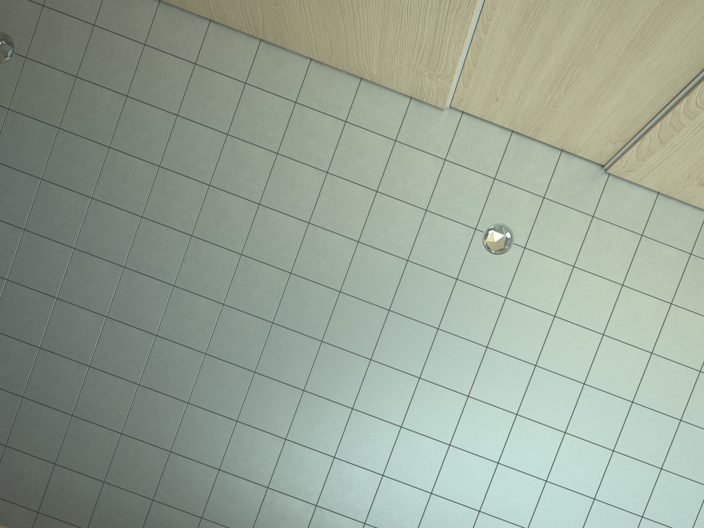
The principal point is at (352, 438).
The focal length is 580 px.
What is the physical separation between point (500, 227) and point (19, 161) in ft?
9.70

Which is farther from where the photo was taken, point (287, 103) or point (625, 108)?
point (287, 103)

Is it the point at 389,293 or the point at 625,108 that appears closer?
the point at 625,108

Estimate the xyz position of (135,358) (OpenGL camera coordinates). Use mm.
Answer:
(-1334, 496, -3604)

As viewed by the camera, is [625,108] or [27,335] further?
[27,335]

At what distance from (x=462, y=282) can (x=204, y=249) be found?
62.7 inches

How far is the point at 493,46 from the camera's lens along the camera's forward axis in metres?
2.88

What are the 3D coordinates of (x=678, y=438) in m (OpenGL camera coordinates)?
(2.04, 0.00, -3.64)

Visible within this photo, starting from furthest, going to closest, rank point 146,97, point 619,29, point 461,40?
1. point 146,97
2. point 461,40
3. point 619,29

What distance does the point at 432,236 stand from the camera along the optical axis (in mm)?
3575

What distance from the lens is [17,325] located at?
3590 millimetres

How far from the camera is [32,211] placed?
356cm

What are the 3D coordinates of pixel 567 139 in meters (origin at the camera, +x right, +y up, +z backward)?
(1.26, 1.75, -3.41)

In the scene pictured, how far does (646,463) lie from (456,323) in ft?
4.84

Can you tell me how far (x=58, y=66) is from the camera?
3.52 metres

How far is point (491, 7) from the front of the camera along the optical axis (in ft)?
8.67

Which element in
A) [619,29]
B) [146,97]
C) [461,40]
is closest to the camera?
[619,29]

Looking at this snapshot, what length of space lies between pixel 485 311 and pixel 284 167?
1505 mm

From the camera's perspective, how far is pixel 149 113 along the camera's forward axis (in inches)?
139

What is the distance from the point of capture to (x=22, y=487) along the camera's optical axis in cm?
364

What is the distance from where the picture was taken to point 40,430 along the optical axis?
3621 millimetres

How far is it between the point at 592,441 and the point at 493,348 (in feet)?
2.78

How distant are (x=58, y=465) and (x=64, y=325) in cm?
86
